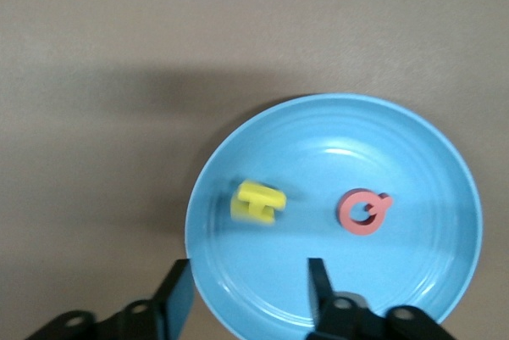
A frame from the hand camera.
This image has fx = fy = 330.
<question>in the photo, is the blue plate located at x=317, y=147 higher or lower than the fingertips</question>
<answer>Higher</answer>
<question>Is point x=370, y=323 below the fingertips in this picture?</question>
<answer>Yes</answer>
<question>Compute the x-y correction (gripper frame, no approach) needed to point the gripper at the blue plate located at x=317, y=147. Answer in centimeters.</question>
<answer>4.3 centimeters right; 5.6 centimeters up</answer>
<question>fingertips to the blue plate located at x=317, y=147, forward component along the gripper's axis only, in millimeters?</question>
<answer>Approx. 68 millimeters</answer>
